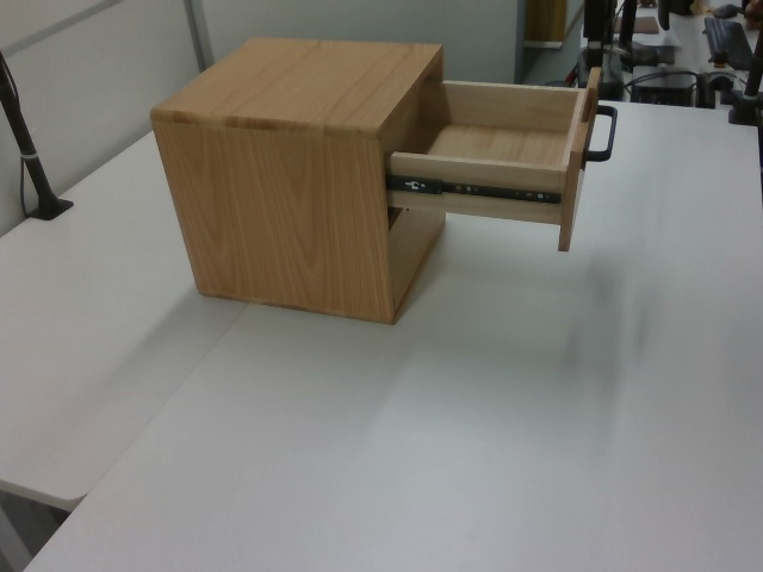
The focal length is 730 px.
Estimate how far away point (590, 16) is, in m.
0.963
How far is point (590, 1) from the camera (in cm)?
95.5
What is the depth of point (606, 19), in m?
0.985
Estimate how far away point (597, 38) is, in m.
0.976
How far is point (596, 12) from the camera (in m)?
0.958
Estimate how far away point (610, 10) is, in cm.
98.4
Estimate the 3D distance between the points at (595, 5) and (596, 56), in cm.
7.3
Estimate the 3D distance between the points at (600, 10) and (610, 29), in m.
0.128
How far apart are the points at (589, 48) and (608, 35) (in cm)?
10.2
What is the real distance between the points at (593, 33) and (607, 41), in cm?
12.6
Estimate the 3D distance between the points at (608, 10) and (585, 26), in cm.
4.6
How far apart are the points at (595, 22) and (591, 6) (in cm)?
4.2
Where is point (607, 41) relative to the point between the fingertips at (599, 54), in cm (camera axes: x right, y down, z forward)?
2.1, -2.8, 2.7
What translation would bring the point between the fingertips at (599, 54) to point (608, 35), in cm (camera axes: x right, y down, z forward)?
2.1, -3.5, 2.2
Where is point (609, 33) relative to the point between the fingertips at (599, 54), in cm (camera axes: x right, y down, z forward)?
2.2, -3.6, 2.0
